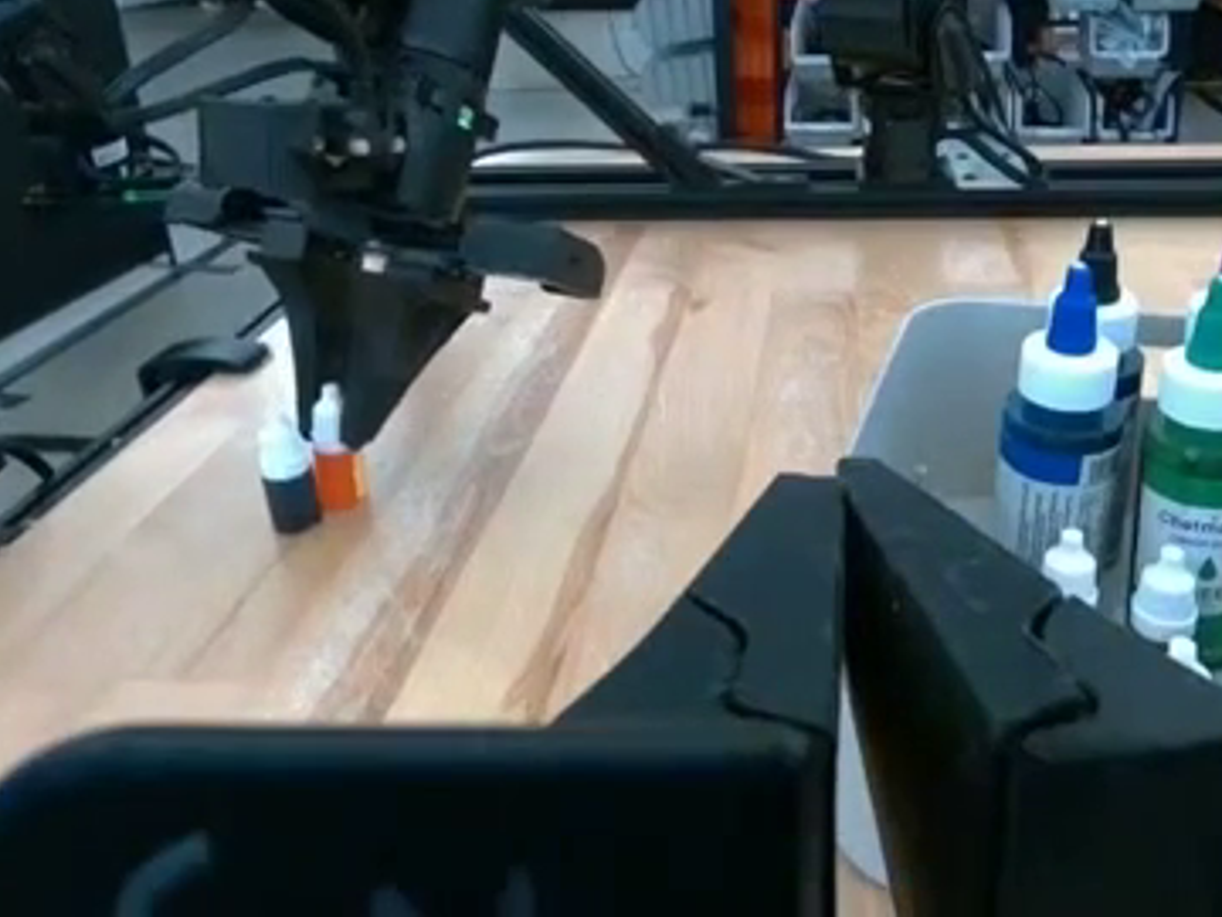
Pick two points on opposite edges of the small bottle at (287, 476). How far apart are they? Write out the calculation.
Real size: about 4.6 cm
Endpoints: (277, 414), (296, 532)
Size in pixels = sqrt((296 - 277)^2 + (532 - 414)^2) = 120 px
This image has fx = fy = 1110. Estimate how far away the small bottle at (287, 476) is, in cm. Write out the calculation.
Depth = focal length * real size / size in pixels = 1110 * 4.6 / 120 = 42.5 cm
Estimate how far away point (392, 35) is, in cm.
41.3
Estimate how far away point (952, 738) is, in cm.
6.9
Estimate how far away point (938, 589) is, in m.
0.076
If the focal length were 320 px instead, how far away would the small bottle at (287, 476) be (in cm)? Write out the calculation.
Depth = focal length * real size / size in pixels = 320 * 4.6 / 120 = 12.3 cm
